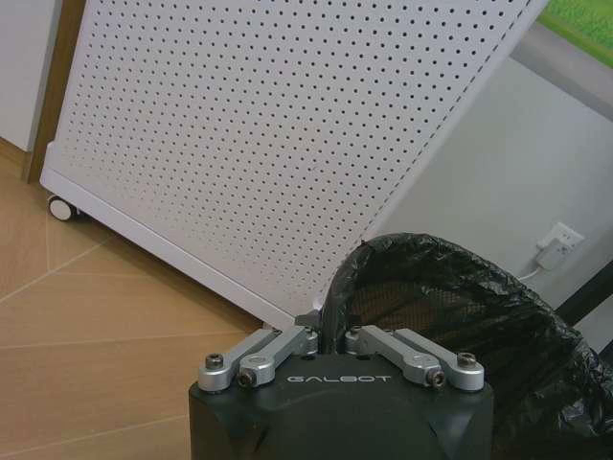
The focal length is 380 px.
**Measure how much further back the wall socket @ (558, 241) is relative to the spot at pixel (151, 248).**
It's 34.7 centimeters farther away.

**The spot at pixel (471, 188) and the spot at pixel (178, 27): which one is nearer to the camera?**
The spot at pixel (178, 27).

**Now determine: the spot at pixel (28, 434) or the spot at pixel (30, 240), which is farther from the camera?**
The farther one is the spot at pixel (30, 240).

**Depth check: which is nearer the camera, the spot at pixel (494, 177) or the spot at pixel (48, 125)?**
The closer one is the spot at pixel (48, 125).

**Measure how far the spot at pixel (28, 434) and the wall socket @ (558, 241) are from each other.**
Just about 119.0 centimeters.

